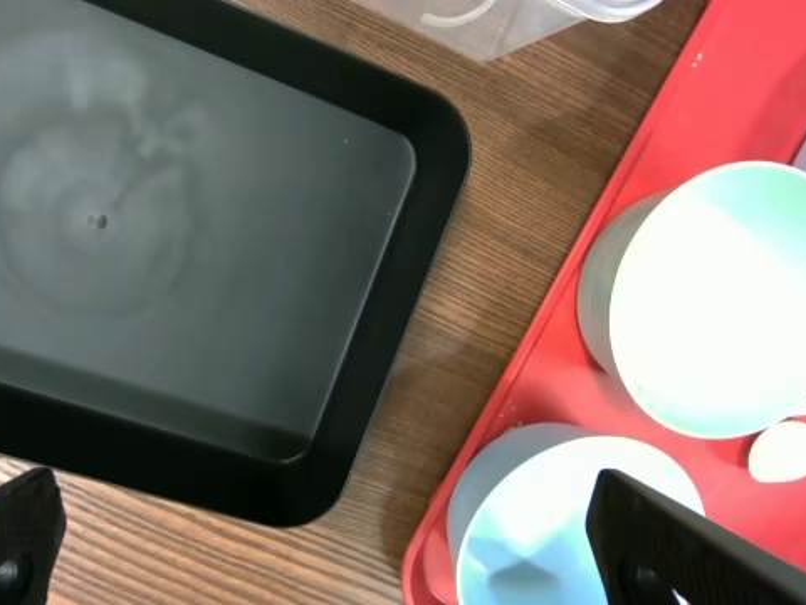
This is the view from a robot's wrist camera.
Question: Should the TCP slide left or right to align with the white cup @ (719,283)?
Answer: The white cup @ (719,283) is positioned to the gripper's right.

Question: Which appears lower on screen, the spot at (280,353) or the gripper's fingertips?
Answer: In the photo, the gripper's fingertips appear lower than the spot at (280,353).

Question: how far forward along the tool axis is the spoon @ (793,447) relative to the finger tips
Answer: Along the tool axis, the spoon @ (793,447) sits beyond the tool tip by 15.8 centimetres.

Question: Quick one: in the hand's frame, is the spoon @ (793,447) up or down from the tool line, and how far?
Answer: The TCP, moving up or down in the tool frame to center on the spoon @ (793,447), needs to go 12.7 centimetres down.

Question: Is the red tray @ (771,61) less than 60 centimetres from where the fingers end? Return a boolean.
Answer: True

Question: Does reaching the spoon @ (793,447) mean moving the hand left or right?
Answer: To grasp the spoon @ (793,447), the jaws have to slide right.

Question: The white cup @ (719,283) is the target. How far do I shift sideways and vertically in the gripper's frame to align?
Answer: The in-plane displacement from the gripper axis to the white cup @ (719,283) amounts to 19.7 centimetres to the right and 3.9 centimetres down.

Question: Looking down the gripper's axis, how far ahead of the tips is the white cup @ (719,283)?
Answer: Only counting the approach direction, the white cup @ (719,283) is forward of the fingertip plane by 17.9 centimetres.

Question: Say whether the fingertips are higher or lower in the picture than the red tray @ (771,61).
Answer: The fingertips are lower in the picture.

